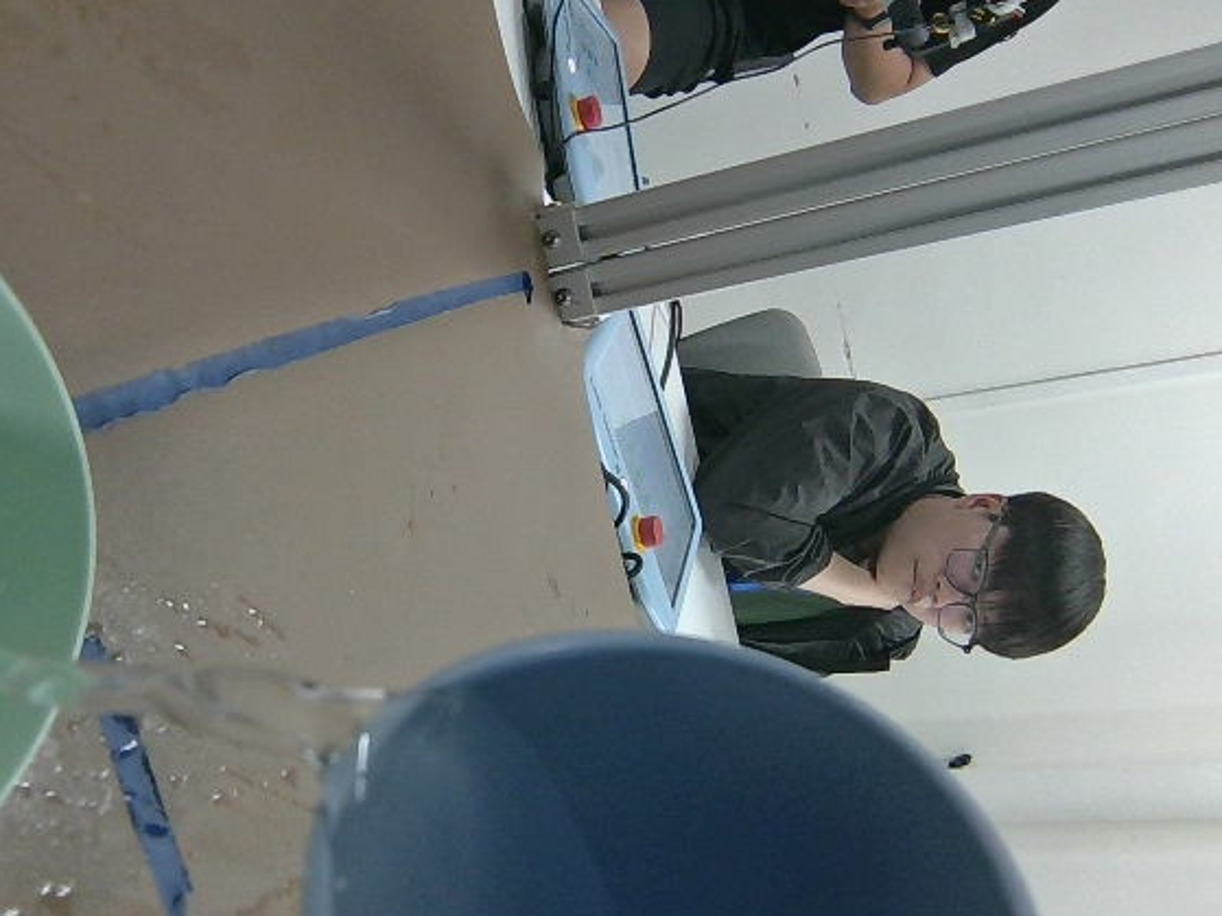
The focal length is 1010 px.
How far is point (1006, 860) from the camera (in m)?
0.151
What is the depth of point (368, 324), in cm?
39.0
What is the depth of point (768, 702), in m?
0.167
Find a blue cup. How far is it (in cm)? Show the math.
Pixel: (589, 801)
Edges: (324, 803), (969, 803)
Apparent span = 969 - 324 = 645 px
Actual span ≈ 10.0 cm
Depth = focal length * actual span / apparent span = 1010 * 10.0 / 645 = 15.7 cm
